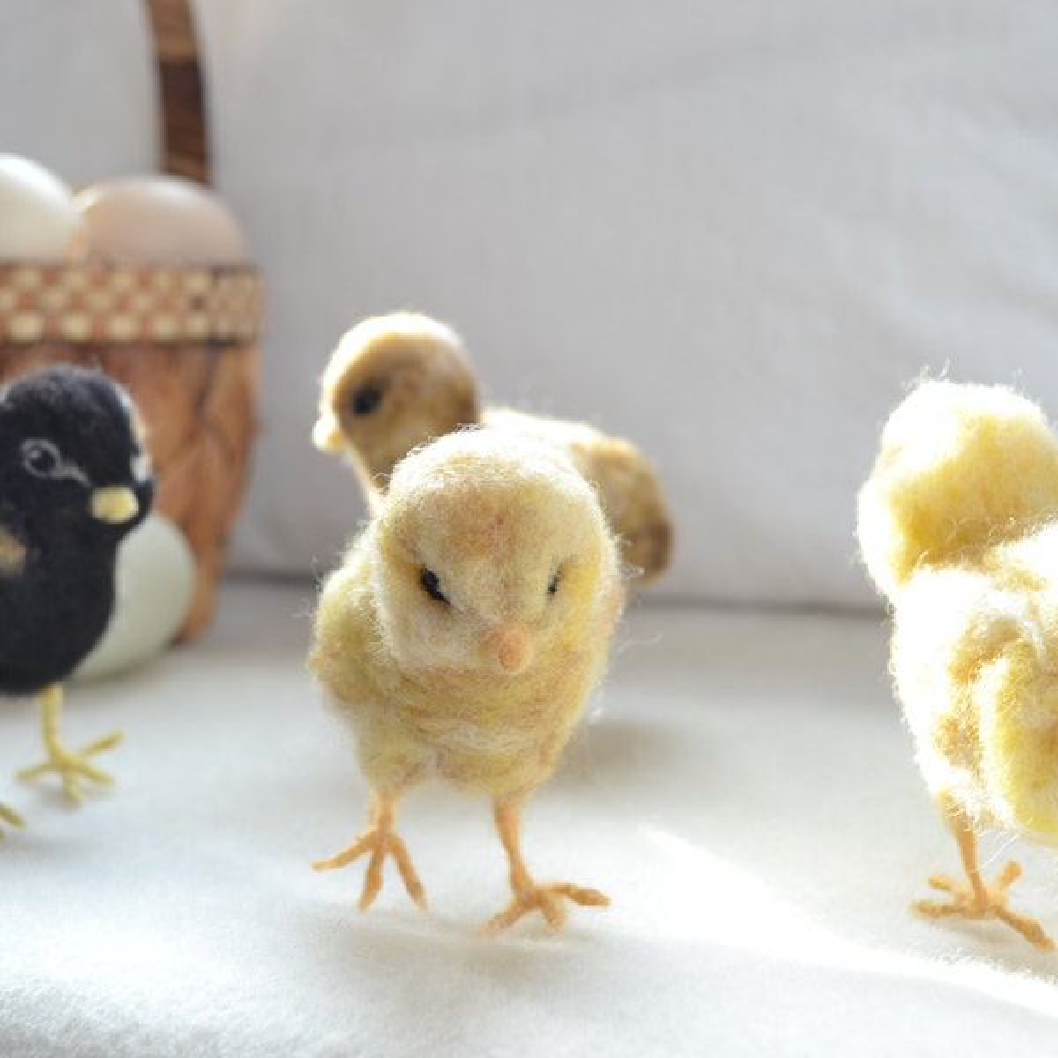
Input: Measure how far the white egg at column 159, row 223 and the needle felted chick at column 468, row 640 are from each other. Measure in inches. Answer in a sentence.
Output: The straight-line distance between the white egg at column 159, row 223 and the needle felted chick at column 468, row 640 is 10.9 inches.
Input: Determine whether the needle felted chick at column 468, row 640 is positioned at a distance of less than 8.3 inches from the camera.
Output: no
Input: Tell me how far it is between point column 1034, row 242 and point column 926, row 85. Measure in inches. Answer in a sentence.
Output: The straight-line distance between point column 1034, row 242 and point column 926, row 85 is 2.4 inches.
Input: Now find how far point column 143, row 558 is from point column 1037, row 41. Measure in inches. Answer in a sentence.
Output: Between point column 1037, row 41 and point column 143, row 558, the distance is 12.4 inches.
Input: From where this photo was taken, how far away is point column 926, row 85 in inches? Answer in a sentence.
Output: The camera's distance to point column 926, row 85 comes out to 28.6 inches.
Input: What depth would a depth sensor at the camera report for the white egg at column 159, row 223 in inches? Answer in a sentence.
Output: The white egg at column 159, row 223 appears at a camera distance of 27.0 inches.
